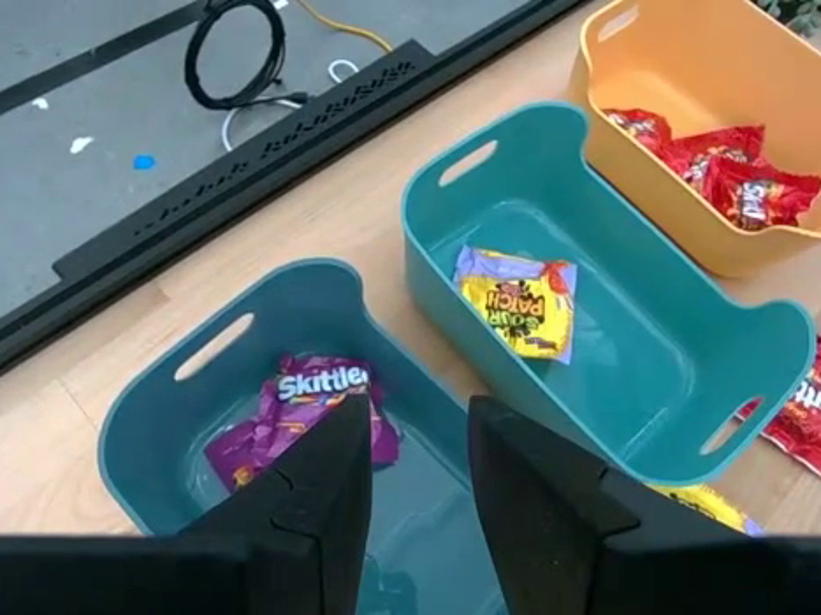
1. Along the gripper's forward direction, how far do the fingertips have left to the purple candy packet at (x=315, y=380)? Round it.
19 centimetres
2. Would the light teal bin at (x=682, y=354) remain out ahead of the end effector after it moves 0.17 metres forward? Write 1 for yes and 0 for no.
1
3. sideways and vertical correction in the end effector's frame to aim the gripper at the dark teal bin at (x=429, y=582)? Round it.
2 centimetres to the right, 17 centimetres down
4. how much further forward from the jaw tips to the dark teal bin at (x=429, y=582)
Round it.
13 centimetres
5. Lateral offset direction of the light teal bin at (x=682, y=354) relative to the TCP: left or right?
right
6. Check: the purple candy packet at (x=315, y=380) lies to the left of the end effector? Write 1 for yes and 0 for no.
1
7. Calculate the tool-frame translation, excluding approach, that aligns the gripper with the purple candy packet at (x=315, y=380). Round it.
4 centimetres to the left, 8 centimetres down
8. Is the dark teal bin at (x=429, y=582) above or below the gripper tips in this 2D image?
below
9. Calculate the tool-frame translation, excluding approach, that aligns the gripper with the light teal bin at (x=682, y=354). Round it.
18 centimetres to the right, 8 centimetres down
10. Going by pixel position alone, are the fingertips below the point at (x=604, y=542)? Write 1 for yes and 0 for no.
0
